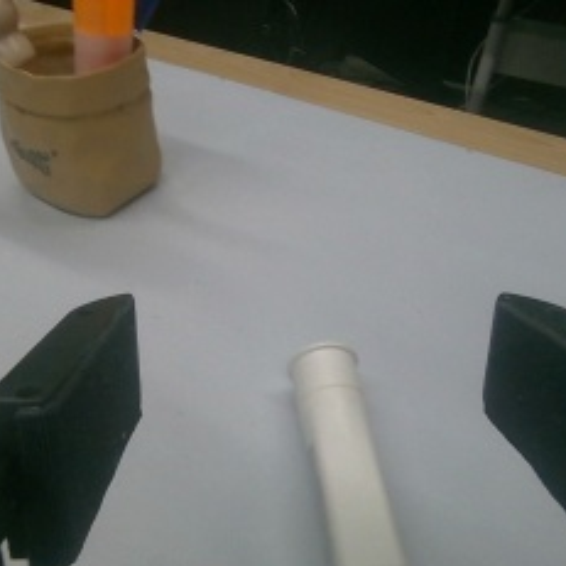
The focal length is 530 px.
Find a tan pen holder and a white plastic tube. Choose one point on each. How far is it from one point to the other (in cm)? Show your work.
Tan pen holder: at (79, 126), depth: about 25.0 cm
White plastic tube: at (358, 520), depth: about 14.9 cm
Difference across the image: about 18.1 cm
Depth difference = 25.0 - 14.9 = 10.1 cm
Distance = sqrt(difference across the image^2 + depth difference^2) = sqrt(18.1^2 + 10.1^2) = 20.7 cm
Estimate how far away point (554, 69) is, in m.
1.465
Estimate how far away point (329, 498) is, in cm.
15.6
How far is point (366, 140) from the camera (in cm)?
35.7
